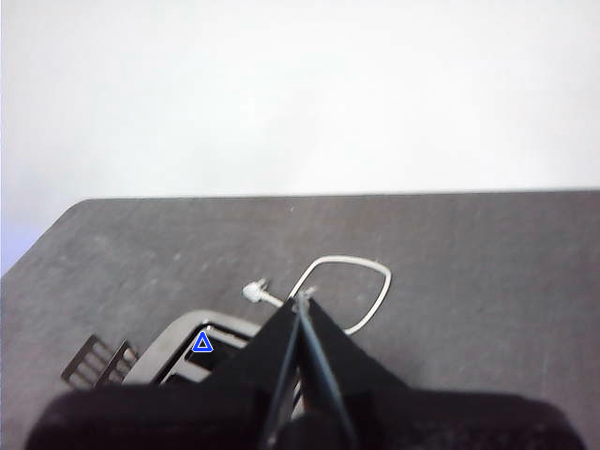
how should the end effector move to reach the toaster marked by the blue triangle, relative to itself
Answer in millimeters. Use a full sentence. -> For the tool tip to get to the toaster marked by the blue triangle, move it 121 millimetres to the left, 234 millimetres down and 294 millimetres forward.
